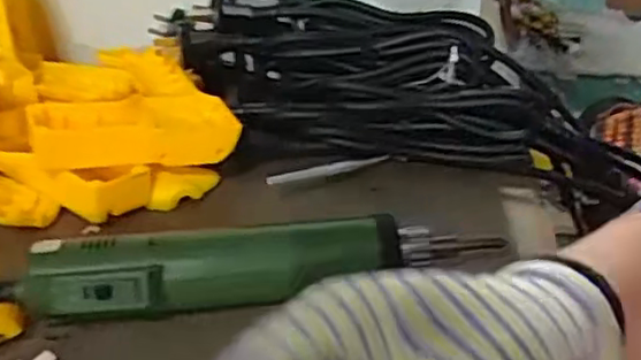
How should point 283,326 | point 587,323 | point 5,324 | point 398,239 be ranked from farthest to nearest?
point 398,239 > point 5,324 > point 587,323 > point 283,326

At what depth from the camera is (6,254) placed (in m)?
0.444

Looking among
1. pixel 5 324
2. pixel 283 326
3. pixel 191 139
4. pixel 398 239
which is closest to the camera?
pixel 283 326

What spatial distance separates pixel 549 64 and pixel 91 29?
7.060ft

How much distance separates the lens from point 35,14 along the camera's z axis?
59.7cm

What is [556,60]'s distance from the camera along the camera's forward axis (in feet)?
8.542

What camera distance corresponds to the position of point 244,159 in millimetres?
511

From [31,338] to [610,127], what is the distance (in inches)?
42.90

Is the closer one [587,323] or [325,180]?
[587,323]

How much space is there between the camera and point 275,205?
495 millimetres

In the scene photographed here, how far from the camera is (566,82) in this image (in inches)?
97.44

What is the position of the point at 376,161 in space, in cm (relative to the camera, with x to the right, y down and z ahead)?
(3.9, -1.3, 51.1)

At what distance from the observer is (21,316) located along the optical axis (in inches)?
14.44

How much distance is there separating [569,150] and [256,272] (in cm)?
26.8

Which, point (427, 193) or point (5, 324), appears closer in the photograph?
point (5, 324)

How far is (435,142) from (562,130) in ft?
0.331

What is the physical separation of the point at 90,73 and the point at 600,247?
15.46 inches

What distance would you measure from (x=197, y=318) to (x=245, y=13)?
250 millimetres

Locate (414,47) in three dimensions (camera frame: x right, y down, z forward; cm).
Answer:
(6.9, -9.6, 53.6)

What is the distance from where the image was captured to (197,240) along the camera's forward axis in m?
0.381

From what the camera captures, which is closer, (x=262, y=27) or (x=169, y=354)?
(x=169, y=354)

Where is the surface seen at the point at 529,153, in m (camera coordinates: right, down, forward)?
(0.149, -0.019, 0.518)

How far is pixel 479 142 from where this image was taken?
0.512m
